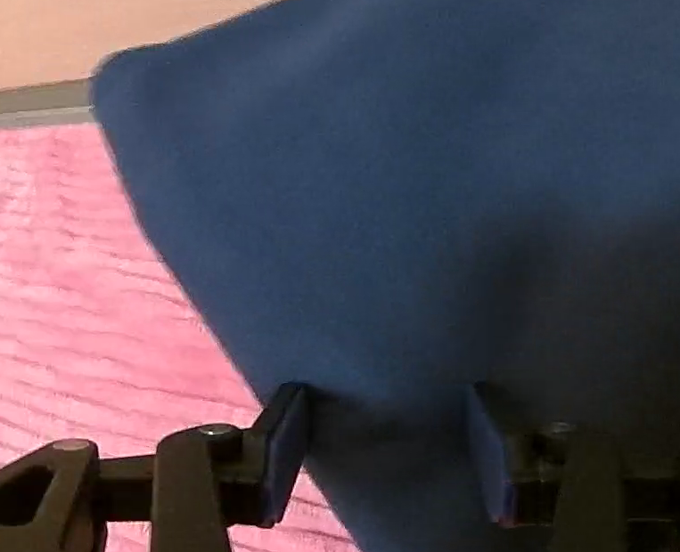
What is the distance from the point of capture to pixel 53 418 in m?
0.393

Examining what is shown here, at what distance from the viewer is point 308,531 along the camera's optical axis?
31.5cm

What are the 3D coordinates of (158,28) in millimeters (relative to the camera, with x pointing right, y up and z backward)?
(-166, 219, -546)

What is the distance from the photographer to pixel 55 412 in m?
0.395

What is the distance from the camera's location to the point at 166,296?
41.7cm

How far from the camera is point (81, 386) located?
0.400 meters

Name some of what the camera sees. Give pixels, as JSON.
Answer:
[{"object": "navy cloth", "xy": [536, 137]}]

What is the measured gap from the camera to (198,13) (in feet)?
1.712

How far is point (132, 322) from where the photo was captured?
1.354ft

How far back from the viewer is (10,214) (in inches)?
20.39
